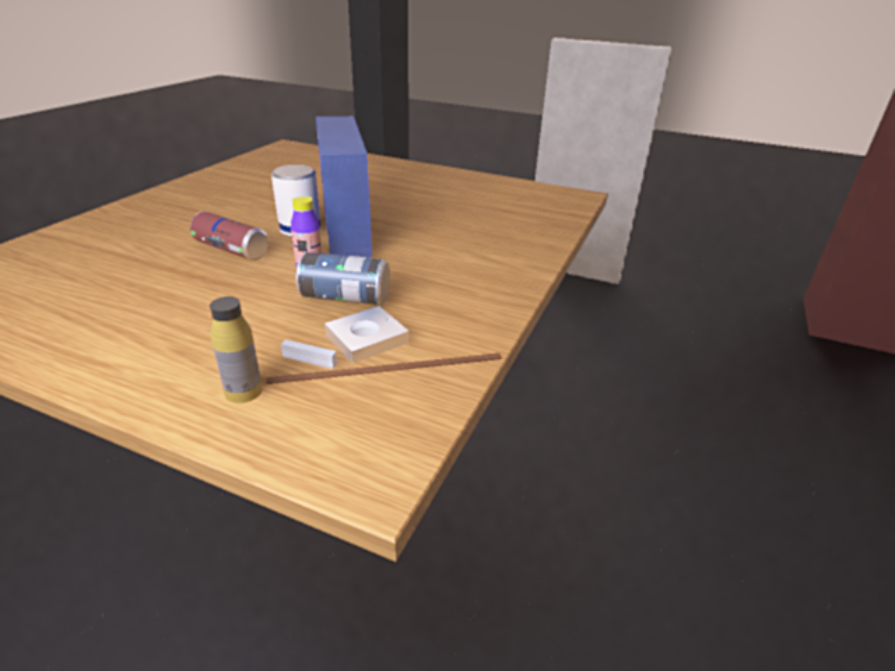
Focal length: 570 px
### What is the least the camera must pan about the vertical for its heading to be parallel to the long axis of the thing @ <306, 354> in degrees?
~72 degrees.

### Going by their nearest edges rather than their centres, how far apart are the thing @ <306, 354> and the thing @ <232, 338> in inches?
~2.1in.

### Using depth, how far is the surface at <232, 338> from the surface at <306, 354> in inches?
~4.6in.

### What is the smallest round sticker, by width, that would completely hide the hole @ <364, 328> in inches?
~1.5in.

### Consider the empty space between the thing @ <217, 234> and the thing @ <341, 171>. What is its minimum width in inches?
~3.8in.

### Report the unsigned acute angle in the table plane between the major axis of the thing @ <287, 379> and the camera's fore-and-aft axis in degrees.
~77 degrees.

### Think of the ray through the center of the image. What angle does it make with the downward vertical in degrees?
~56 degrees.

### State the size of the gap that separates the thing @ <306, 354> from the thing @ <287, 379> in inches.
~0.3in.

